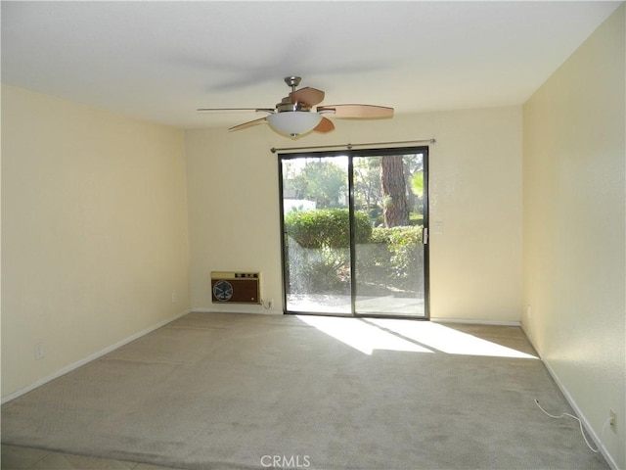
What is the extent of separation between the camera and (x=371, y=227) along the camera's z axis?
500 centimetres

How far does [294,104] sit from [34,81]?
6.19 ft

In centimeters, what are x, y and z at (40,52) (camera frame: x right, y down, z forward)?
(-157, -105, 252)

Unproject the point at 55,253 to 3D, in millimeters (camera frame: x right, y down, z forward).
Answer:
(-2099, 147, 3559)

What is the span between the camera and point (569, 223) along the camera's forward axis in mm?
2842

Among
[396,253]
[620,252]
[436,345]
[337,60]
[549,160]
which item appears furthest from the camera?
[396,253]

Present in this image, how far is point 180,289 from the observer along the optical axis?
17.7 ft

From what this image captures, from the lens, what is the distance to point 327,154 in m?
5.07

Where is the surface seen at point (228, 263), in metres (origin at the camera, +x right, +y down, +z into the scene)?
(-1.06, 0.36, 5.46)

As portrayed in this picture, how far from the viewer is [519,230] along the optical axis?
4.61 m

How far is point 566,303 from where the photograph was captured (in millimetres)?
2947

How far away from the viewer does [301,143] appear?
16.7 ft

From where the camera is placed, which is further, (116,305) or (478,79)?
(116,305)

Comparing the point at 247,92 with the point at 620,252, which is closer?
the point at 620,252

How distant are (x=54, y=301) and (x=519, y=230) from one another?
4449mm

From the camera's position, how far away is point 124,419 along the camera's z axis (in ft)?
9.39

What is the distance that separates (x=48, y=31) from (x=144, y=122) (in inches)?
99.2

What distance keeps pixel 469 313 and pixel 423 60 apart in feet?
9.75

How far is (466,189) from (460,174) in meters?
0.17

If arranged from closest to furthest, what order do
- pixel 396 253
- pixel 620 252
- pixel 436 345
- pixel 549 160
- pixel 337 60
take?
pixel 620 252
pixel 337 60
pixel 549 160
pixel 436 345
pixel 396 253

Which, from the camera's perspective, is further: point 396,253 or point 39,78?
point 396,253

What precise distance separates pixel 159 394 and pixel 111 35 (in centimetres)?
241

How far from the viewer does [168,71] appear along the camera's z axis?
2.96 metres
